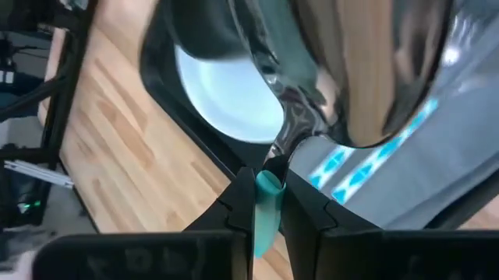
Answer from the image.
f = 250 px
1. Find the distance between the spot at <61, 93> and the camera. Measure in cm. A rough figure will do.
60 cm
2. Which of these two is further from the camera: the spot at <122, 129>, the spot at <449, 222>?
the spot at <122, 129>
3. So how far away from us is the spot at <418, 140> in this picture in cm? A rough figure will do.
21 cm
4. Can you tell how far the spot at <307, 206> is from the camera in cm? A rough figure will do.
7 cm
5. Let me know the depth of the spot at <288, 71>. Measure in cm. A rough figure will do.
8 cm
6. what depth is the spot at <443, 112> at
Measure in cm. A rough figure will do.
20 cm
